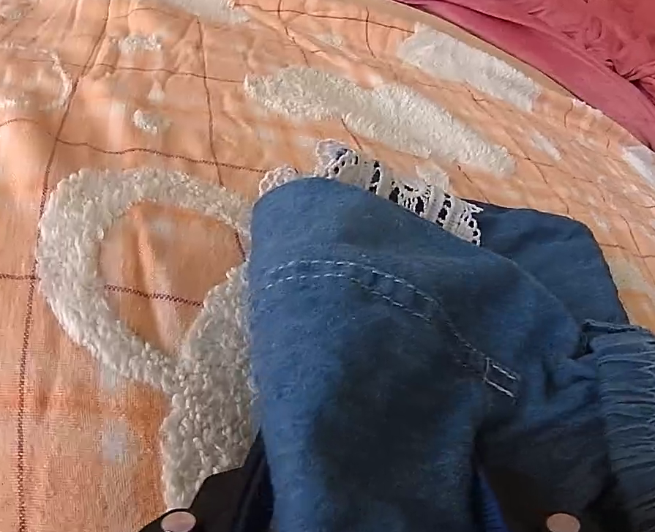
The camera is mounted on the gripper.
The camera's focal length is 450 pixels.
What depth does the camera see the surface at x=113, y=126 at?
about 18.3 centimetres
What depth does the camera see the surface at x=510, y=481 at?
about 7.9 centimetres
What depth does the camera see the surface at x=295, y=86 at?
about 25.8 centimetres
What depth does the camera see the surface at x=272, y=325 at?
about 9.5 centimetres
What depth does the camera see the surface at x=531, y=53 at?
about 55.9 centimetres
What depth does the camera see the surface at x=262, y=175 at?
about 19.3 centimetres
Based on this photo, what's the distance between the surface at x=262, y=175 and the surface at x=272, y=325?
about 11.2 centimetres
